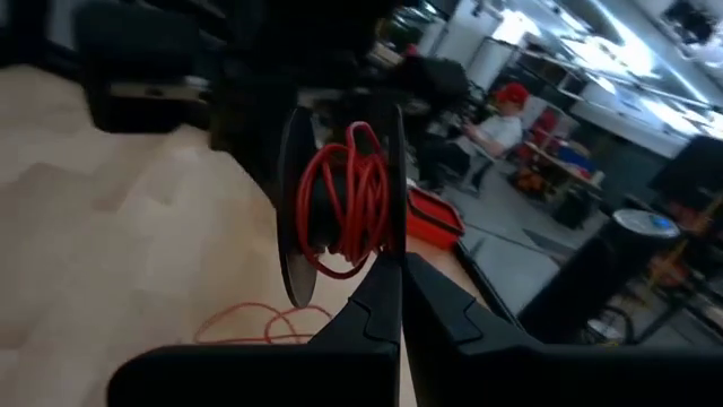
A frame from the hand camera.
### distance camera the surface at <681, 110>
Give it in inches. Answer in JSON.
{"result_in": 167.8}

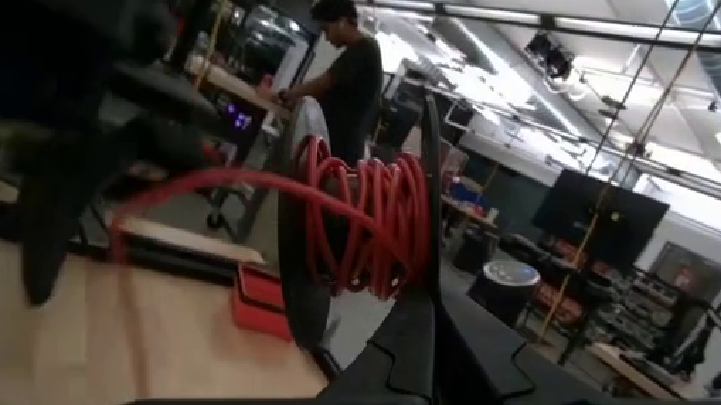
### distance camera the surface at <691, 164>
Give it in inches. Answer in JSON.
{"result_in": 179.7}

